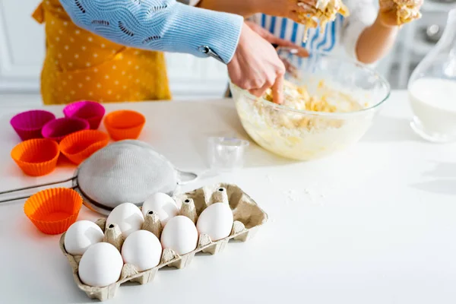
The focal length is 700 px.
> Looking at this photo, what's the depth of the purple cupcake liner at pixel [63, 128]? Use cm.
101.1
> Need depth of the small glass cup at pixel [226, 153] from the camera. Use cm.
97.3
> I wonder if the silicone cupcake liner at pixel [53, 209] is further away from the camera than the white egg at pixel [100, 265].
yep
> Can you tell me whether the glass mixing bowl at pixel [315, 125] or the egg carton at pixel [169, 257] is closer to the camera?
egg carton
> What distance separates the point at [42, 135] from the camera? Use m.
0.990
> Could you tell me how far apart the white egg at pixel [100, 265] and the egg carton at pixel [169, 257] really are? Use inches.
3.1
